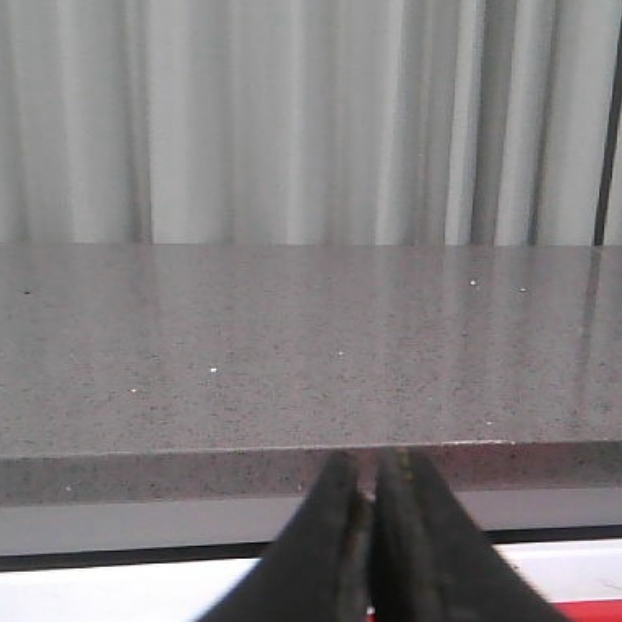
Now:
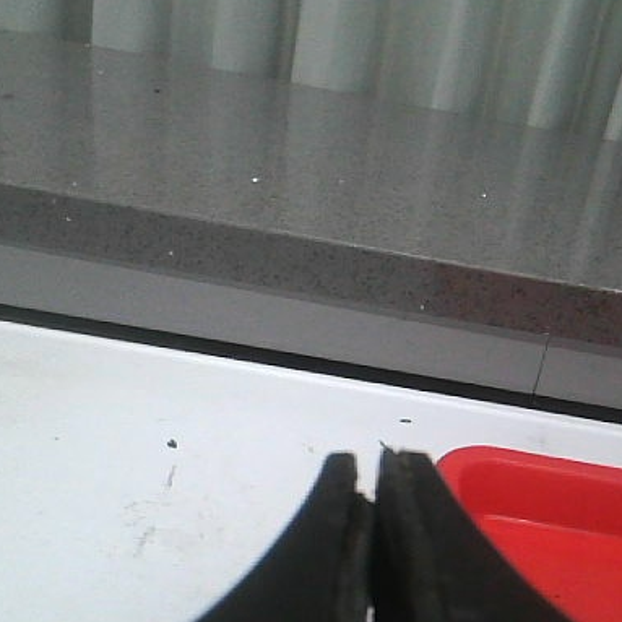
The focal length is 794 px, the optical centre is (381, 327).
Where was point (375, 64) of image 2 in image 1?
[230, 214]
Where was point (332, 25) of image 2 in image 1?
[182, 190]
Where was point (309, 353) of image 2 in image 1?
[208, 544]
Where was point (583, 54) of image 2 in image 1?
[412, 178]
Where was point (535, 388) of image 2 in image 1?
hidden
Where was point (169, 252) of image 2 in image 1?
[67, 488]
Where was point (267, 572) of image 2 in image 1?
on the gripper
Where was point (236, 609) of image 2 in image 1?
on the gripper
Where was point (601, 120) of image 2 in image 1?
[440, 231]
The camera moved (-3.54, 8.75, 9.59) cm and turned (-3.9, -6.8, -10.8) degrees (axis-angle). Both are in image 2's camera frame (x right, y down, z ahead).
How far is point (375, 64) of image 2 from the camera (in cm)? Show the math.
Same point in image 1: (230, 214)
Lens distortion: small
Without the rotation = (230, 214) rotated by (3.9, 6.8, 10.8) degrees = (353, 143)
Disparity in y = 143 − 64 = 79 px
Pixels from centre = 143 − 327 = -184 px
Depth = (focal length × move down − pixels from centre × move ahead) / disparity = (794 × 8.75 − (-184) × 9.59) / 79 = (6947.5 − (-1764.56)) / 79 = 8712.06 / 79 = 110.3 cm
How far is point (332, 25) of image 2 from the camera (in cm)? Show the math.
Same point in image 1: (182, 190)
Lens distortion: small
Without the rotation = (182, 190) rotated by (3.9, 6.8, 10.8) degrees = (311, 111)
Disparity in y = 111 − 25 = 86 px
Pixels from centre = 111 − 327 = -216 px
Depth = (focal length × move down − pixels from centre × move ahead) / disparity = (794 × 8.75 − (-216) × 9.59) / 86 = (6947.5 − (-2071.44)) / 86 = 9018.94 / 86 = 104.9 cm
